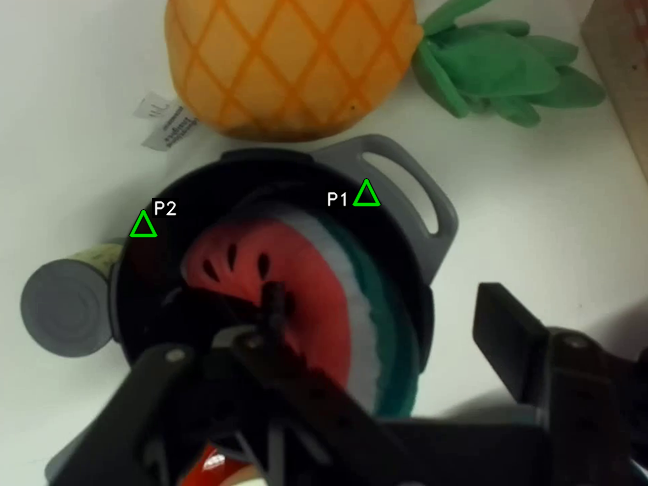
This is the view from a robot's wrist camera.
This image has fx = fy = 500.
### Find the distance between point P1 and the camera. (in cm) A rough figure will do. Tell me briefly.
Its depth is about 17 cm.

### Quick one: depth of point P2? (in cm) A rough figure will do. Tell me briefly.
The depth is 17 cm.

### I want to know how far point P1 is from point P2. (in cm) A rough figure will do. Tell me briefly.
They're about 8 cm apart.

